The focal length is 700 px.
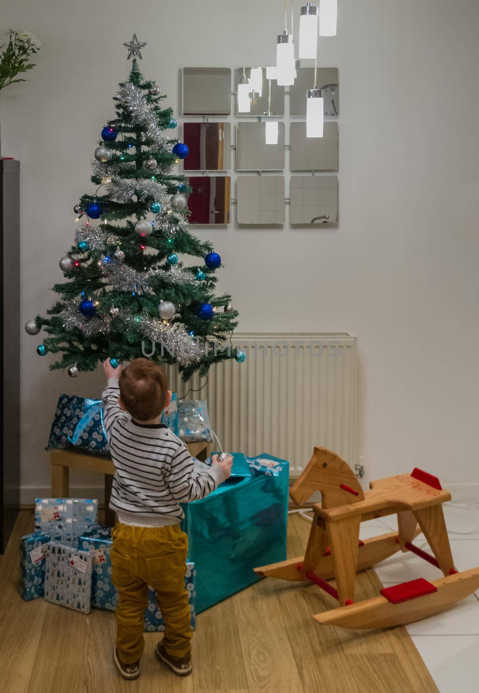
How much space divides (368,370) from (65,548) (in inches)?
67.8

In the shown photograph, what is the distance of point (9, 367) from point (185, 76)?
1.57 metres

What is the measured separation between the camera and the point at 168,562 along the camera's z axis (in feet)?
6.76

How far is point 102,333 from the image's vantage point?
8.88ft

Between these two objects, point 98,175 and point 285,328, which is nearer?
point 98,175

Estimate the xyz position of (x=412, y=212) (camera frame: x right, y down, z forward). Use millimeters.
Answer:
(852, -659, 3420)

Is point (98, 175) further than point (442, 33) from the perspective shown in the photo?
No

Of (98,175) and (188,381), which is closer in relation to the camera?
(98,175)

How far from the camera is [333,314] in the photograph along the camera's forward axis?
3.46m

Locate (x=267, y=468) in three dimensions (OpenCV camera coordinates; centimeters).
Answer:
(11, 48, 275)

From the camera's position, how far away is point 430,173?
3.40 meters

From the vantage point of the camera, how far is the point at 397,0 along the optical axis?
328 cm

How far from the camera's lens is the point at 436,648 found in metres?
2.29

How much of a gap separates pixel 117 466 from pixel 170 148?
1.29 m

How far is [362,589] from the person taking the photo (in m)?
2.67

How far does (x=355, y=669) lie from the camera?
2162 millimetres

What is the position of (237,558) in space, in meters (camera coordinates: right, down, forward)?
(-0.01, 0.80, 2.61)

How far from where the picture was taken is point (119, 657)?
214cm

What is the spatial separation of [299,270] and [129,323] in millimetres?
1116

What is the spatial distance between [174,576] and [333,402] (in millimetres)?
1524

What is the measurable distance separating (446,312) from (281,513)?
55.0 inches
